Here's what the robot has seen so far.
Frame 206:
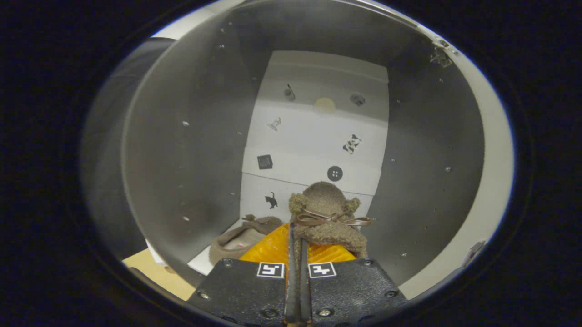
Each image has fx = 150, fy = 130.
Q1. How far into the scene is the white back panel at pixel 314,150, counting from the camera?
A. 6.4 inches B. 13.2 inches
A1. B

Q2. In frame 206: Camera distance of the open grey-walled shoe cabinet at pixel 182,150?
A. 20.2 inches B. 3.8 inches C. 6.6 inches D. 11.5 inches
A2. C

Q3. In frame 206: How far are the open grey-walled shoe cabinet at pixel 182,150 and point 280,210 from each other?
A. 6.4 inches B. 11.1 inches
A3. B

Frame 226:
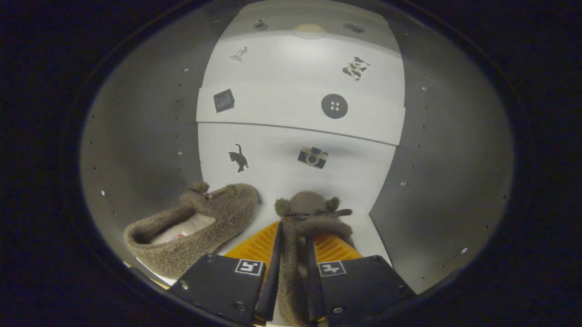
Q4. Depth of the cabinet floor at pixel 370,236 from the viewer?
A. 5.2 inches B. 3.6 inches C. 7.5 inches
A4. C

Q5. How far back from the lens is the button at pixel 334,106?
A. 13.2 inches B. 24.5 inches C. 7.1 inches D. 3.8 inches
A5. C

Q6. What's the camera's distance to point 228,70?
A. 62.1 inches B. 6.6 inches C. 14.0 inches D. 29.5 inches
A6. B

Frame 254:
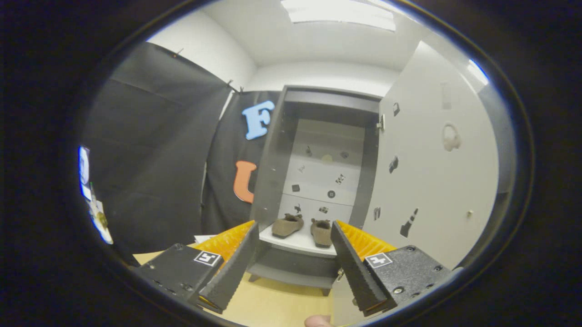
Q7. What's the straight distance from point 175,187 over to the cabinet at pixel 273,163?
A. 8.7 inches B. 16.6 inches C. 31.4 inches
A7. C

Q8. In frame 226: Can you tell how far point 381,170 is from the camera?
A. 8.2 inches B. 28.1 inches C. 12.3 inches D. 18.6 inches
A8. A

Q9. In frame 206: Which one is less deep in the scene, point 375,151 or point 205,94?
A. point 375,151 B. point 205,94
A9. B

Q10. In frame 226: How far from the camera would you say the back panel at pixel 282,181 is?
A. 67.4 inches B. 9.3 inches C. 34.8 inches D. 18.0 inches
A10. B

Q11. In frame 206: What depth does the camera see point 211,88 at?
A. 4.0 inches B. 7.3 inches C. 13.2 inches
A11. B

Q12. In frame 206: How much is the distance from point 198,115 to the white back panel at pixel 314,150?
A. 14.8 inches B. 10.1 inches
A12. B

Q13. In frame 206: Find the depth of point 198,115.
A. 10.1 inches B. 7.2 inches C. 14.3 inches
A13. B

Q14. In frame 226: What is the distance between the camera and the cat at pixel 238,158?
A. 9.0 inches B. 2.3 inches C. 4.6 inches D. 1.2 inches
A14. A

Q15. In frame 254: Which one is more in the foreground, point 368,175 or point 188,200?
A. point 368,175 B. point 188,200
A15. A

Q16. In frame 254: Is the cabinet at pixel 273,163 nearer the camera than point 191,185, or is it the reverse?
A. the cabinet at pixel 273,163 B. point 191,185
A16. A

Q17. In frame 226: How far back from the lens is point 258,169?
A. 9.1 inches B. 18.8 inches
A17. A

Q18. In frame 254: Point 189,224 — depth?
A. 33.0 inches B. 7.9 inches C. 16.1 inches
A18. A

